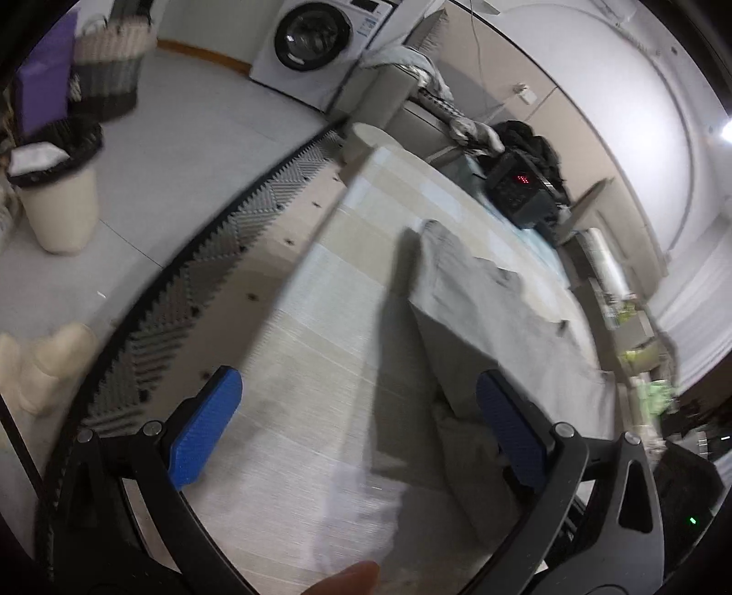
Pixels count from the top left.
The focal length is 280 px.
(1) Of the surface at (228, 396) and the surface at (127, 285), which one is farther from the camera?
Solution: The surface at (127, 285)
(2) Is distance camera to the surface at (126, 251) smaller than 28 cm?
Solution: No
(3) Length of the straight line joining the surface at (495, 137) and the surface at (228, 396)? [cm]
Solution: Approximately 175.3 cm
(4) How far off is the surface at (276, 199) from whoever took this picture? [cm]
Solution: Approximately 106.2 cm
